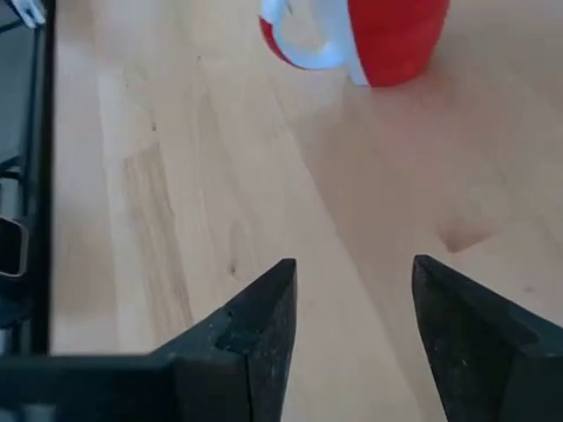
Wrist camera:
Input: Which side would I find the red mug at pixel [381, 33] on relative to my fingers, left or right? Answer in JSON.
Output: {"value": "right"}
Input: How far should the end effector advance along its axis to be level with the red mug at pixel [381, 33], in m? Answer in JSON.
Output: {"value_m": 0.132}
